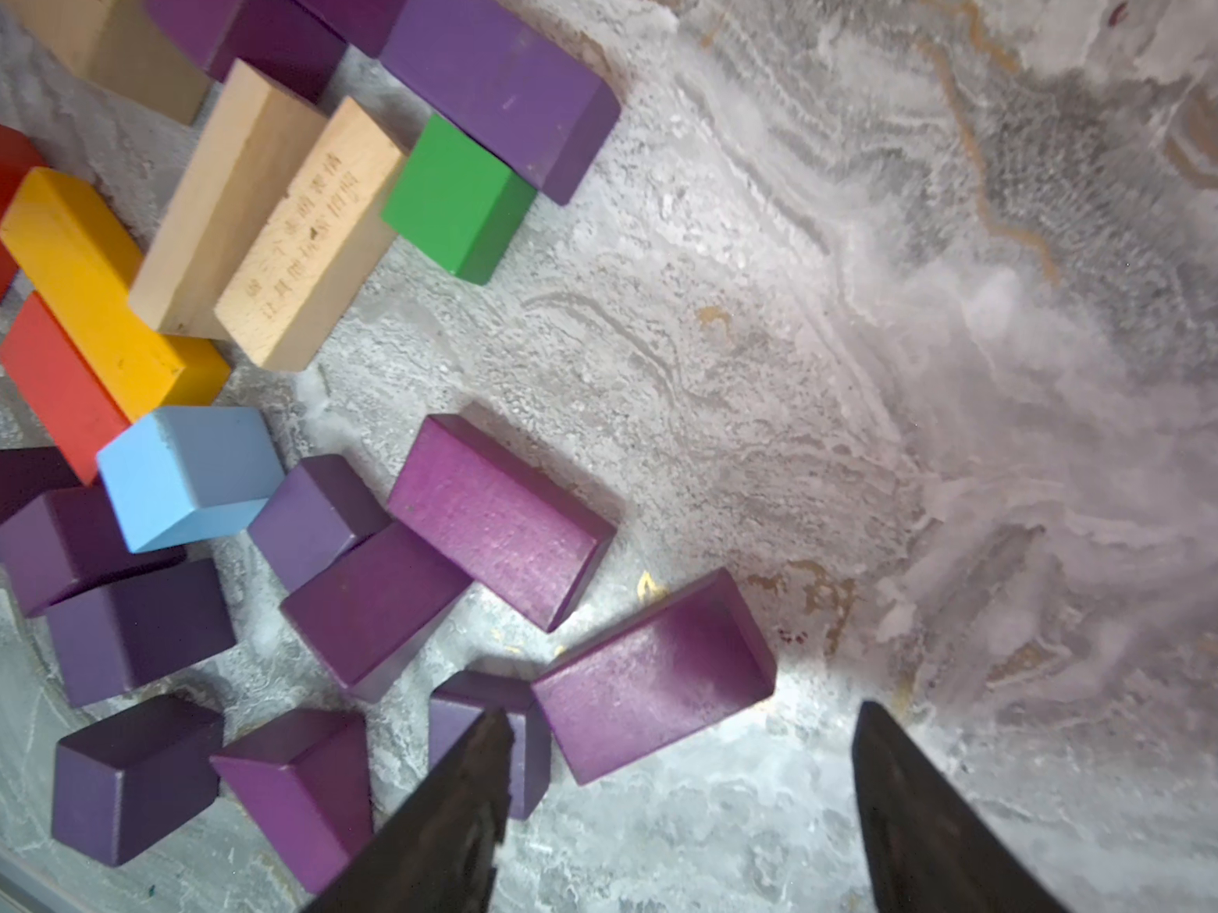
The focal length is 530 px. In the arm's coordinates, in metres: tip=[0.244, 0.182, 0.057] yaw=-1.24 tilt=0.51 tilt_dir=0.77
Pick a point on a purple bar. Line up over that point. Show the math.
Purple bar: at (681, 667)
Where the gripper would land: (708, 656)
Offset right in the image: about -0.006 m
Offset up in the image: about -0.003 m
Image right, in the arm's axes = (cos(yaw), sin(yaw)) = (cos(-1.24), sin(-1.24)) = (0.325, -0.946)
Image up, in the arm's axes = (-sin(yaw), cos(yaw)) = (0.946, 0.325)
Move = offset right * image right + offset up * image up = -0.006 * (0.325, -0.946) + (-0.003) * (0.946, 0.325) = (-0.005, 0.005) m
Goal = tip + move = (0.244, 0.182) + (-0.005, 0.005) = (0.239, 0.187) m
Length of the move = sqrt((-0.005)^2 + 0.005^2) = 0.007 m
Already lined up (within 0.02 m)? 0.007 < 0.02, so yes
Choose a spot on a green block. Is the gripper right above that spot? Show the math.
Green block: at (457, 205)
Where the gripper would land: (708, 656)
Offset right in the image: about -0.067 m
Offset up in the image: about 0.107 m
Image right, in the arm's axes = (cos(yaw), sin(yaw)) = (cos(-1.24), sin(-1.24)) = (0.325, -0.946)
Image up, in the arm's axes = (-sin(yaw), cos(yaw)) = (0.946, 0.325)
Move = offset right * image right + offset up * image up = -0.067 * (0.325, -0.946) + 0.107 * (0.946, 0.325) = (0.079, 0.098) m
Goal = tip + move = (0.244, 0.182) + (0.079, 0.098) = (0.323, 0.280) m
Length of the move = sqrt(0.079^2 + 0.098^2) = 0.126 m
Lined up (within 0.02 m)? 0.126 >= 0.02, so no
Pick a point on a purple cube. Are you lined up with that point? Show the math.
Purple cube: at (472, 498)
Where the gripper would land: (708, 656)
Offset right in the image: about -0.064 m
Offset up in the image: about 0.035 m
Image right, in the arm's axes = (cos(yaw), sin(yaw)) = (cos(-1.24), sin(-1.24)) = (0.325, -0.946)
Image up, in the arm's axes = (-sin(yaw), cos(yaw)) = (0.946, 0.325)
Move = offset right * image right + offset up * image up = -0.064 * (0.325, -0.946) + 0.035 * (0.946, 0.325) = (0.012, 0.072) m
Goal = tip + move = (0.244, 0.182) + (0.012, 0.072) = (0.256, 0.254) m
Length of the move = sqrt(0.012^2 + 0.072^2) = 0.073 m
Lined up (within 0.02 m)? 0.073 >= 0.02, so no
